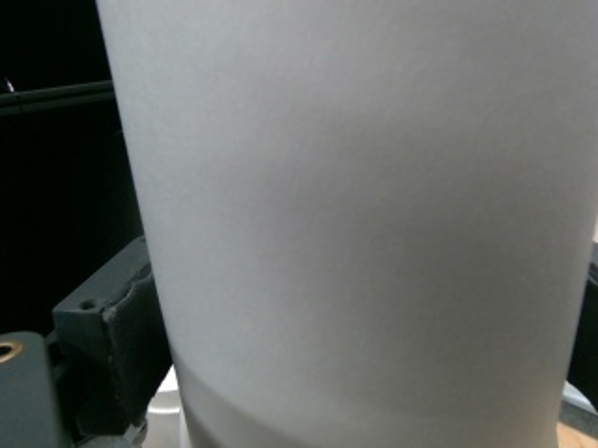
the smooth cup wall at pixel (367,215) range from camera (centimeters):
4.4
distance from camera to the surface at (286,200) (centimeters):
4.6
farther-by the surface at (4,34) vs the surface at (228,139) (centimeters):
73.4
front-most of the surface at (595,294), the surface at (275,142):
surface at (275,142)
range to the surface at (210,391) (centimeters):
6.5
3D dist the smooth cup wall at pixel (367,215) to the surface at (228,139) (centimeters):
1.8
viewer distance to the surface at (17,383) (centimeters):
5.5
